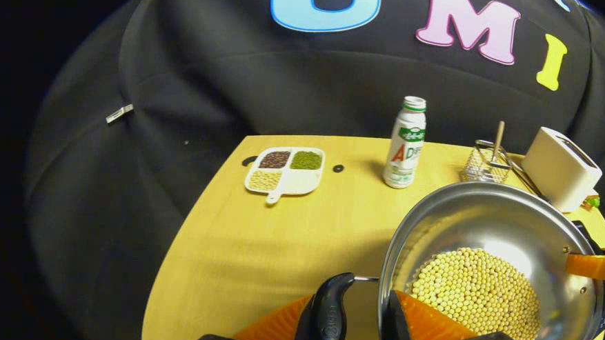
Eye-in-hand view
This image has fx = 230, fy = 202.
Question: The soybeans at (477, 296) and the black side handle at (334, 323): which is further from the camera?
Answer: soybeans

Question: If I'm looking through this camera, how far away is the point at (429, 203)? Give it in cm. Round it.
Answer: 17

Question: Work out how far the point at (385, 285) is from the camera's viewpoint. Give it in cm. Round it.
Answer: 11

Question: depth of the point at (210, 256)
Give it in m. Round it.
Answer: 0.32

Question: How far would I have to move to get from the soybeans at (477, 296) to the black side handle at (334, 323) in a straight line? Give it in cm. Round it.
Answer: 18

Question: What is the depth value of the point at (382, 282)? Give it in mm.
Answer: 112

